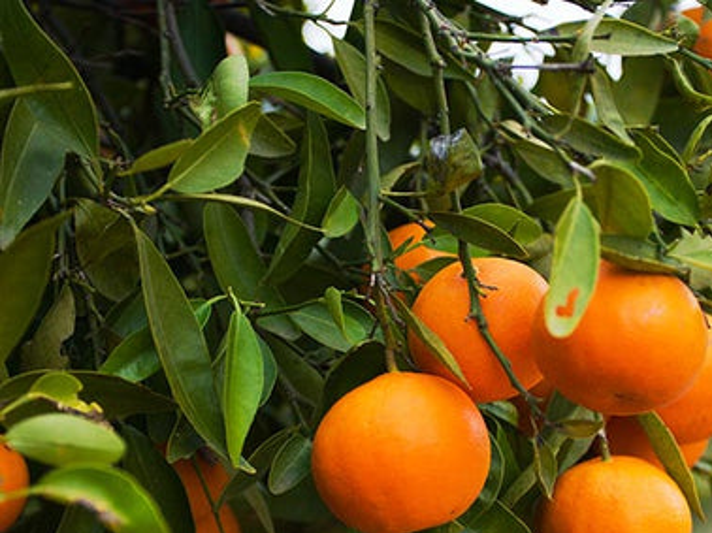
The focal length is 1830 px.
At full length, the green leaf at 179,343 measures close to 3.4 inches.
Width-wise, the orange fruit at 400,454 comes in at 2.6 inches.
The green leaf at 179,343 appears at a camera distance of 26.9 inches.
